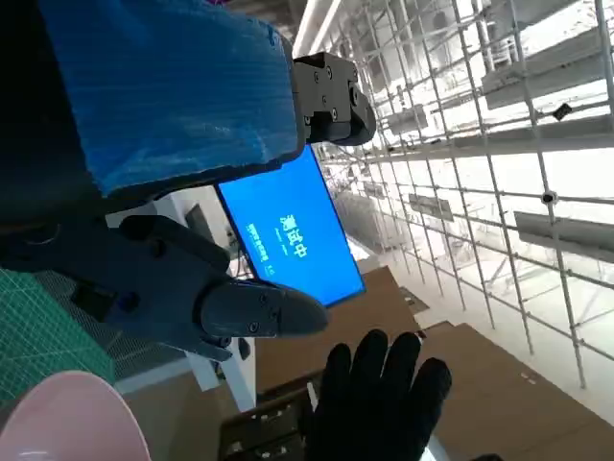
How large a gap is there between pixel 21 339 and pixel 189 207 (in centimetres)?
82.4

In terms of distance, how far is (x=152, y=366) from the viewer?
139.8 cm

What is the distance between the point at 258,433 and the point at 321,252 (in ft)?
7.321

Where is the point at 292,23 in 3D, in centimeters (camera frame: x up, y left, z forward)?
(298.0, 19.4, 532.3)

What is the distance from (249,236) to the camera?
4.161ft

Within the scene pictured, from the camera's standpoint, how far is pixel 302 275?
130.8cm

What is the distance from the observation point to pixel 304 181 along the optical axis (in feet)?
4.162

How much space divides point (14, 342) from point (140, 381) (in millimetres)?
1184

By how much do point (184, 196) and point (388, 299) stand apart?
2.955 m

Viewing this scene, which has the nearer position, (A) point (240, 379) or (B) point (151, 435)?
(A) point (240, 379)

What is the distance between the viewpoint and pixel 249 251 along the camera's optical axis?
50.23 inches

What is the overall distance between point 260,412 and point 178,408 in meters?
0.927

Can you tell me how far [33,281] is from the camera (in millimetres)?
420

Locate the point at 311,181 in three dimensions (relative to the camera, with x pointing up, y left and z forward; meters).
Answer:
(0.175, -0.019, 1.272)

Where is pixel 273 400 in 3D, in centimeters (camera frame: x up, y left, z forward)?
(-145.7, 27.6, 325.3)

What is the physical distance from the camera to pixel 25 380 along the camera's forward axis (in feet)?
1.172

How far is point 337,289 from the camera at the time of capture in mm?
1328

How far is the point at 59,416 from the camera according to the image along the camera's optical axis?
0.928 feet

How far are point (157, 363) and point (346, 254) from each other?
814 millimetres
